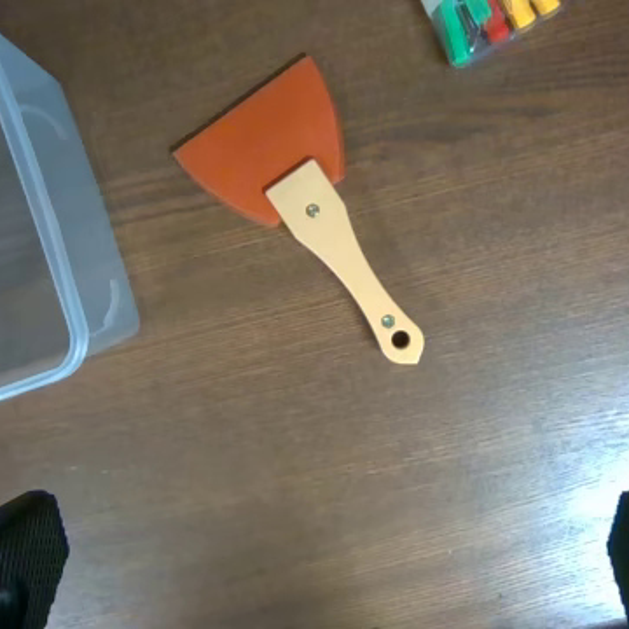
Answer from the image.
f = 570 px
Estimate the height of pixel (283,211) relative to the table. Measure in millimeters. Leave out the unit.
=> 16
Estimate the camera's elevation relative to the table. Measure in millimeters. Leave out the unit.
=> 341
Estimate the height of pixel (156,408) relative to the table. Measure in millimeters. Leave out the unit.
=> 0
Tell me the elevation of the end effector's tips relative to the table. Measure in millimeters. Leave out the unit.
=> 249
